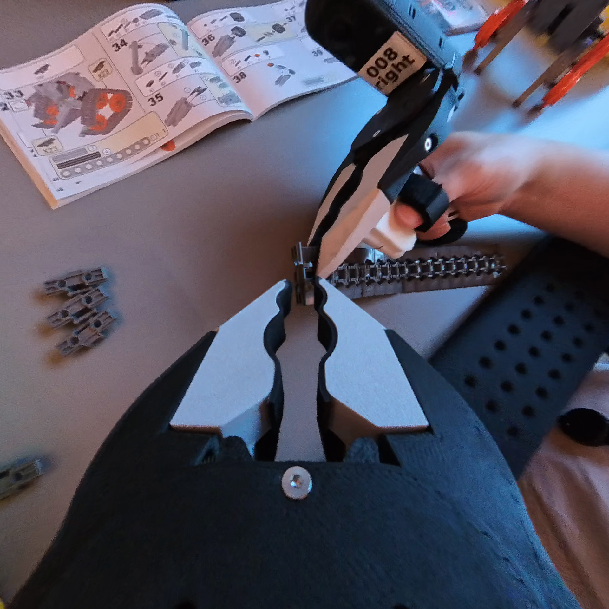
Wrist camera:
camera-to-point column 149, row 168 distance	21.5 cm.
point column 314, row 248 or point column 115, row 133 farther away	Point column 115, row 133.
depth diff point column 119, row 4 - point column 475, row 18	-9.4 cm.
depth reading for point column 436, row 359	20.8 cm.
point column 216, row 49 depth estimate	25.2 cm.
